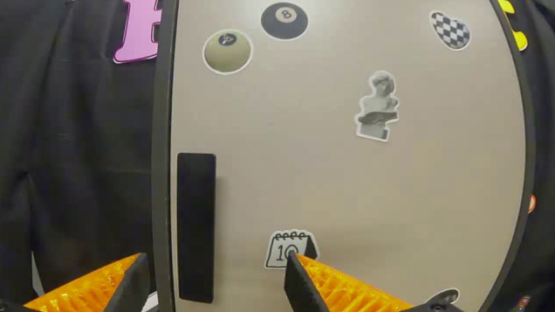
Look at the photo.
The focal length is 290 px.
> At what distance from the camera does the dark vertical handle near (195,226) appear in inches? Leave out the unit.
8.8
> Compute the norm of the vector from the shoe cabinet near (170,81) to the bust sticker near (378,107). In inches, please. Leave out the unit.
7.2
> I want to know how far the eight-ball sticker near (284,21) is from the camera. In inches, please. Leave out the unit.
9.0
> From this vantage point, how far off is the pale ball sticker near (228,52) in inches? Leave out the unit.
9.2
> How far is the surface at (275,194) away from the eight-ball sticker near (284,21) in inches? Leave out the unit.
6.8
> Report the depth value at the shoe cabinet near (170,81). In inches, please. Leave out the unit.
9.3
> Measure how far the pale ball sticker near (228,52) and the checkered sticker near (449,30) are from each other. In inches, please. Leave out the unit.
8.6
